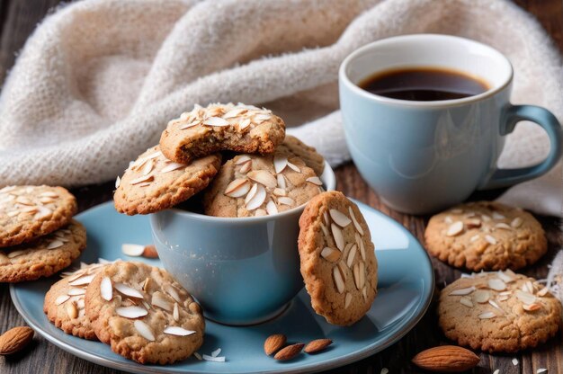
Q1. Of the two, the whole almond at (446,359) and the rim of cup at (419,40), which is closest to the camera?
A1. That's the whole almond.

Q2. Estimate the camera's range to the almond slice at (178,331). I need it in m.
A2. About 0.445m from the camera.

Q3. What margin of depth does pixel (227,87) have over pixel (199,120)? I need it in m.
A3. Around 0.162m deeper.

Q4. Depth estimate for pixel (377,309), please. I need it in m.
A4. About 0.473m from the camera.

